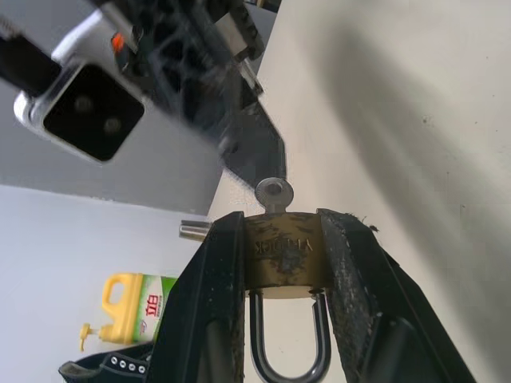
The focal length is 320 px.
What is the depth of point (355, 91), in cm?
25.1
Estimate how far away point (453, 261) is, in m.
0.143
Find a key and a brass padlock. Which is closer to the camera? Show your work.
Key: at (273, 195), depth ≈ 10.6 cm
Brass padlock: at (281, 259), depth ≈ 8.4 cm
Compare the depths: 8.4 < 10.6
Closer to the camera: brass padlock
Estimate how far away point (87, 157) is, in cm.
16.1
